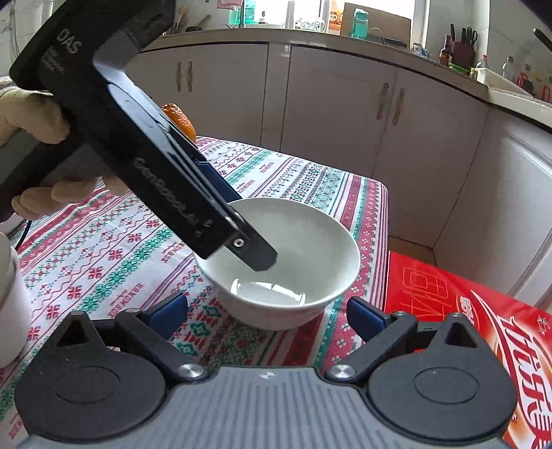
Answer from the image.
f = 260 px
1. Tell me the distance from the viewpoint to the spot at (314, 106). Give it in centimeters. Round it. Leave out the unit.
84
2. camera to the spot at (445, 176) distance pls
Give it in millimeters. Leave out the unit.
793
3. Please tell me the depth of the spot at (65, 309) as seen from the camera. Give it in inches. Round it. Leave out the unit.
6
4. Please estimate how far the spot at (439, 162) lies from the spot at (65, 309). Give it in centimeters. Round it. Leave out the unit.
108
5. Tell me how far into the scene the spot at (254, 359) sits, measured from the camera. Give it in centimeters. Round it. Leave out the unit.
16
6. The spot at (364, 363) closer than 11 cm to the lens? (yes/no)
yes
